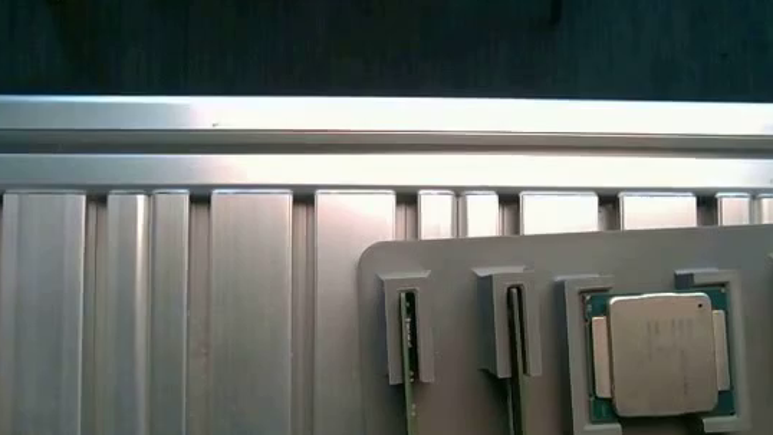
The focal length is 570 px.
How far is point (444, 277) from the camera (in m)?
0.21
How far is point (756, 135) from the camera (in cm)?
22.6
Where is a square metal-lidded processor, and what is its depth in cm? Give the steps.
Location: (663, 345)
Opposite edges: (659, 295), (666, 415)
Span in the image = √((666 - 659)² + (415 - 295)²) = 120 px
True span ≈ 4.2 cm
Distance from the camera = focal length · true span / span in the image = 570 · 4.2 / 120 = 19.9 cm
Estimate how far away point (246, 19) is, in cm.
106.8
